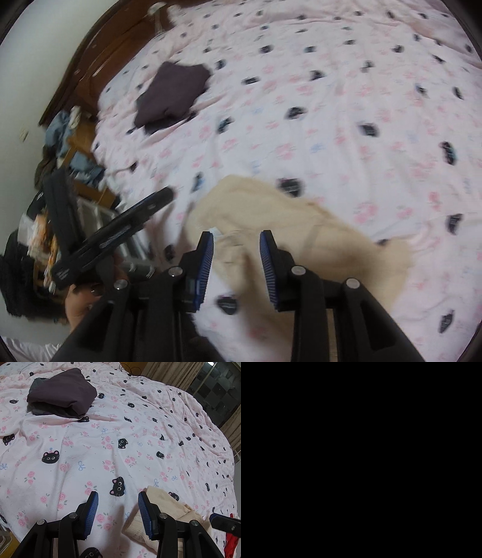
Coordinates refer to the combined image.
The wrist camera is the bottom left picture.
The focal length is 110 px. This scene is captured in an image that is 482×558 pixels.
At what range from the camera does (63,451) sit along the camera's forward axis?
0.518ft

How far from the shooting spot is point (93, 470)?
178 mm

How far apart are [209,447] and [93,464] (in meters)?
0.827

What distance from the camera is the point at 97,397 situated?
38.5cm

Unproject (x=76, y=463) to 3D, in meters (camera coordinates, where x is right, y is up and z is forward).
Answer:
(-0.071, -0.005, 0.172)

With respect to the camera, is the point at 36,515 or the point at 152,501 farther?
the point at 152,501

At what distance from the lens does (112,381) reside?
588mm

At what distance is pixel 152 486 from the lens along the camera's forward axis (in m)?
0.213

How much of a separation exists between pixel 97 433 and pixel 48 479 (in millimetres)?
151

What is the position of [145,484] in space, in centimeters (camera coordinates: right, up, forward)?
(4.8, -4.7, 20.7)

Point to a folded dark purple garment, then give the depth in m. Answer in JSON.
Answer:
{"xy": [62, 396], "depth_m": 0.202}

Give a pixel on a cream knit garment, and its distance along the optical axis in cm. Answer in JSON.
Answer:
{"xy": [164, 503], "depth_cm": 18.0}

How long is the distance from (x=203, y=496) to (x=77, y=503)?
0.356 metres

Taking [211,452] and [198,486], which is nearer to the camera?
[198,486]

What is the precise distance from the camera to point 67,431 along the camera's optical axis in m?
0.197

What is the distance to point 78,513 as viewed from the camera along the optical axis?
0.265 ft

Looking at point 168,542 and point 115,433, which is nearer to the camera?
point 168,542

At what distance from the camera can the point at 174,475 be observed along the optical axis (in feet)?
0.898

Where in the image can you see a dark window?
(220, 383)

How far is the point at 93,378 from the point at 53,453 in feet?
1.987

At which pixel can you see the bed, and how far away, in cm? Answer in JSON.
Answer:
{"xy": [84, 445], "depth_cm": 20.2}
